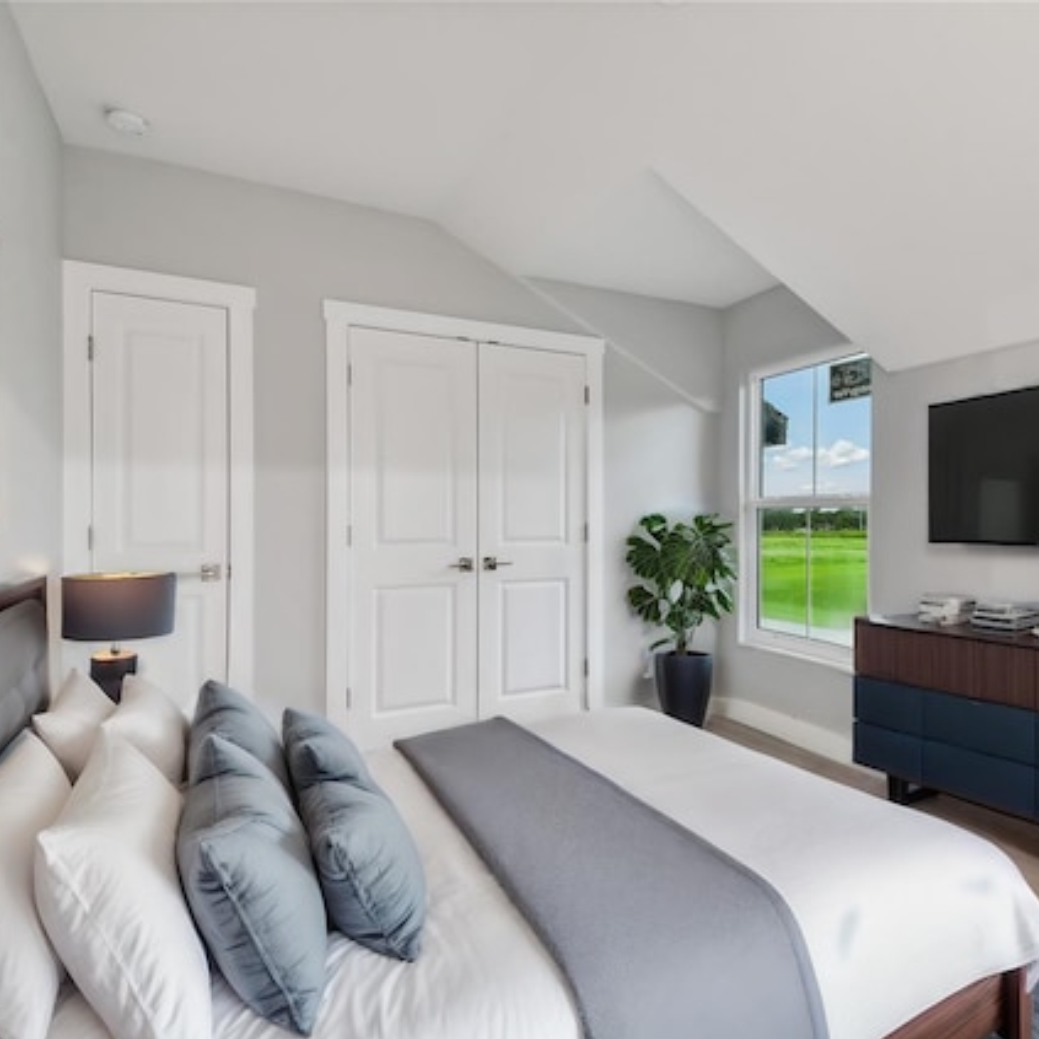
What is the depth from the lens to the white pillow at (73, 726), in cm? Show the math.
Opposite edges: (75, 669), (69, 782)
True size across the view ≈ 24.9 cm
Size in pixels = √((75 - 69)² + (782 - 669)²) = 113 px
Focal length ≈ 720 px
Distance = focal length · true size / size in pixels = 720 · 24.9 / 113 = 158.7 cm
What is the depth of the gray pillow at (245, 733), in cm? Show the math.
Opposite edges: (205, 682), (290, 799)
True size across the view ≈ 35.2 cm
Size in pixels = √((290 - 205)² + (799 - 682)²) = 145 px
Distance = focal length · true size / size in pixels = 720 · 35.2 / 145 = 174.8 cm
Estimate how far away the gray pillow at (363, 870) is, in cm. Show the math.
Opposite edges: (346, 782), (393, 958)
True size across the view ≈ 31.5 cm
Size in pixels = √((393 - 346)² + (958 - 782)²) = 182 px
Distance = focal length · true size / size in pixels = 720 · 31.5 / 182 = 124.6 cm
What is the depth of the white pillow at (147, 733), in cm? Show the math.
Opposite edges: (103, 722), (182, 780)
True size across the view ≈ 23.5 cm
Size in pixels = √((182 - 103)² + (780 - 722)²) = 98 px
Distance = focal length · true size / size in pixels = 720 · 23.5 / 98 = 172.7 cm
